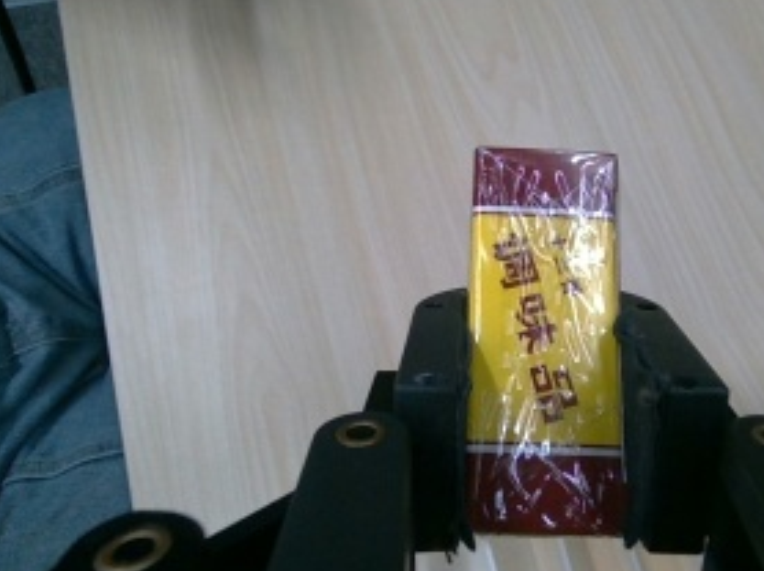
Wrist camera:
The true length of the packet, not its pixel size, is 6.5cm.
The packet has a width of 2.2cm.
